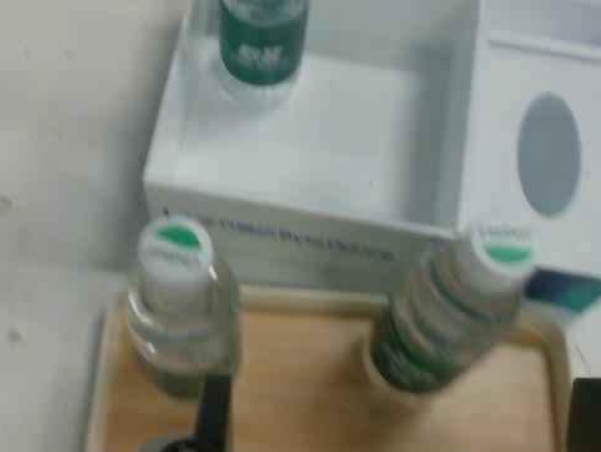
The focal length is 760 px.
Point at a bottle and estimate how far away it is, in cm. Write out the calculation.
Pixel: (184, 309)
Edge pixels: (127, 307), (239, 307)
Span in pixels = 239 - 127 = 112 px
Actual span ≈ 5.2 cm
Depth = focal length · actual span / span in pixels = 760 · 5.2 / 112 = 35.3 cm
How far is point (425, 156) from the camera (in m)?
0.56
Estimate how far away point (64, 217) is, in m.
0.53
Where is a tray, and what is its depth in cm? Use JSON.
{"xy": [312, 419], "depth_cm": 48.4}
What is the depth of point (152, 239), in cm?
32.2
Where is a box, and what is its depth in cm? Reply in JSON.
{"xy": [454, 101], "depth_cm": 55.0}
